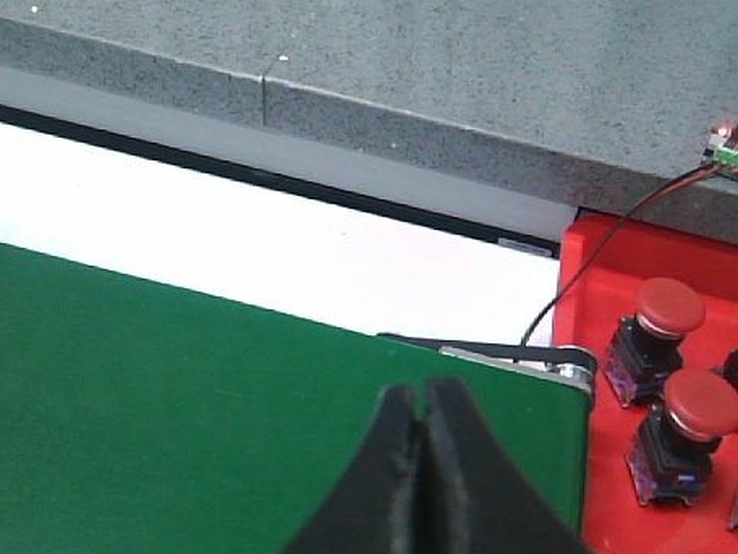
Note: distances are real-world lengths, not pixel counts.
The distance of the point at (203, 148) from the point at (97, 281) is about 197 mm.
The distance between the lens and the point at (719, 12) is 647 mm.
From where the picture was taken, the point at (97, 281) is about 411 mm away.
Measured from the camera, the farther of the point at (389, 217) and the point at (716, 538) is the point at (389, 217).
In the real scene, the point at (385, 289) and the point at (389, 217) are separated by 73 mm, point to point.
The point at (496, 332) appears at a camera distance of 504 mm.
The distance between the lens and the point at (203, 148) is 583 mm.
